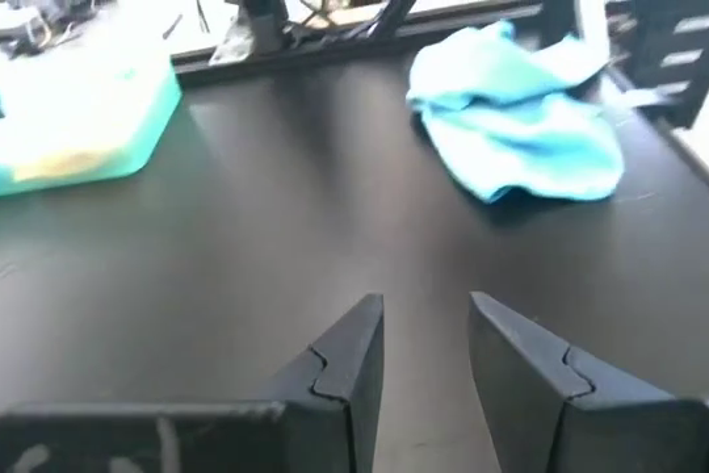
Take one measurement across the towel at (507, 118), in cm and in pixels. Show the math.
True size ≈ 15.3 cm
Opposite edges: (430, 133), (586, 103)
Apparent size = sqrt((586 - 430)^2 + (133 - 103)^2) = 159 px
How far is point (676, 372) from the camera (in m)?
0.23
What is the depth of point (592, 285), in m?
0.27
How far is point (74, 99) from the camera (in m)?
0.46
